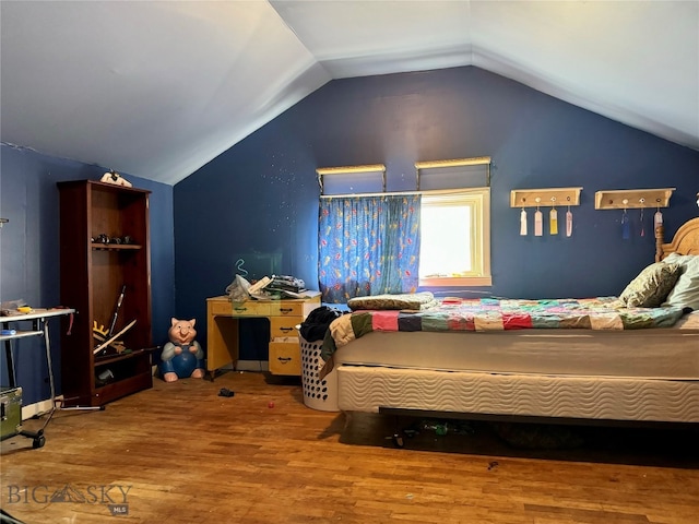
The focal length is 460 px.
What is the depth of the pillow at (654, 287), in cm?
277.7
